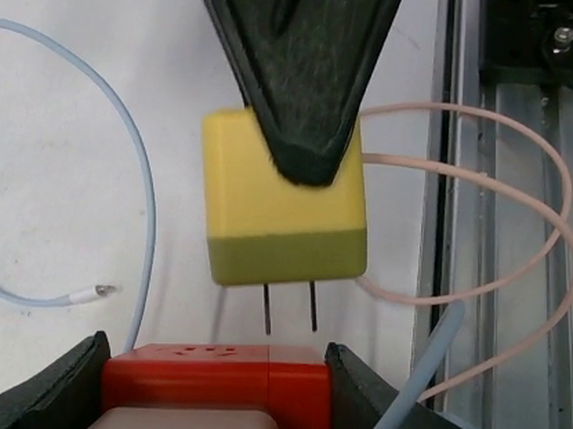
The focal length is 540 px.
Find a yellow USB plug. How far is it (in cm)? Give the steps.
Pixel: (276, 231)
Opposite edges: (206, 199), (364, 190)
Apparent size = sqrt((364 - 206)^2 + (199 - 190)^2) = 158 px
True size ≈ 4.0 cm
Depth = focal length * true size / apparent size = 540 * 4.0 / 158 = 13.7 cm
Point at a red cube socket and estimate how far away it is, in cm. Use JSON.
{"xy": [282, 382], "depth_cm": 13.3}
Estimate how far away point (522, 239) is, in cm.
24.3
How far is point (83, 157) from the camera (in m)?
0.29
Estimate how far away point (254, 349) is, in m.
0.17
